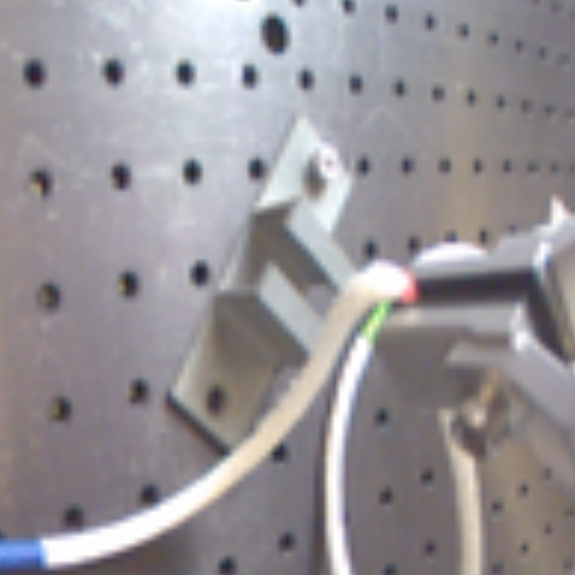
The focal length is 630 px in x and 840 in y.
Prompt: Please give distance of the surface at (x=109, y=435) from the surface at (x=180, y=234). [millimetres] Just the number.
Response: 51

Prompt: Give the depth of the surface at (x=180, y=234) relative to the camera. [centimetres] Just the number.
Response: 19.2

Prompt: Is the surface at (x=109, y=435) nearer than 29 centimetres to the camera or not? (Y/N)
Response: Y

